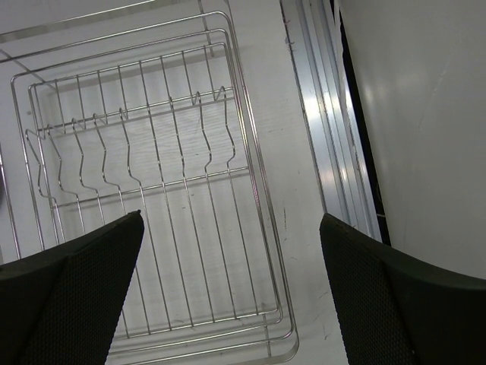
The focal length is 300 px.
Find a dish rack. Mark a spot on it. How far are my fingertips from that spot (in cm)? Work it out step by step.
Where the fingertips would meet: at (230, 220), depth ≈ 14.9 cm
Dish rack: at (132, 125), depth ≈ 42.3 cm
Ahead = object depth - fingertip depth = 42.3 - 14.9 = 27.4 cm
Right of the fingertips ≈ -15.1 cm
Down from the fingertips ≈ -10.5 cm
Distance = √(ahead² + right² + down²) = √(27.4² + (-15.1)² + (-10.5)²) = 33.0 cm
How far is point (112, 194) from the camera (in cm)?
42.4
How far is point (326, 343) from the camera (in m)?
0.414
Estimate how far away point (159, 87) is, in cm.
42.1
